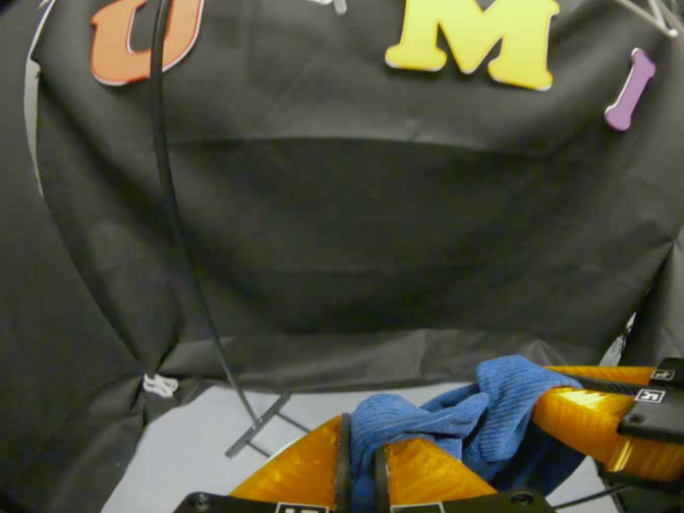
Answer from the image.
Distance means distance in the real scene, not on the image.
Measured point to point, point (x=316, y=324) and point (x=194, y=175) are 50 cm apart.
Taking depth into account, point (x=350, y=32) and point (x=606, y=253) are 86 cm apart.
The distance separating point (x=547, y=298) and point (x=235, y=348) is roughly 90 cm.
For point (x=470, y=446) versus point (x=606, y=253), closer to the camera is point (x=470, y=446).
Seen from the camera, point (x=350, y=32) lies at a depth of 44 cm.
